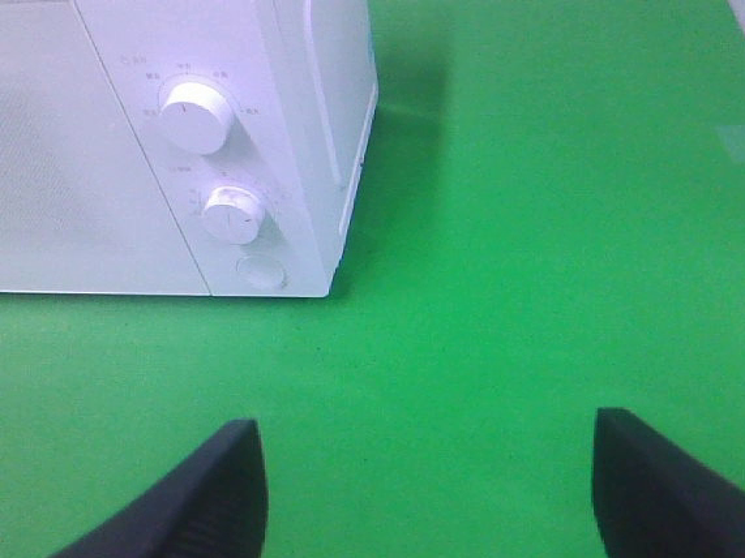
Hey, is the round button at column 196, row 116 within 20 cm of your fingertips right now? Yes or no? No.
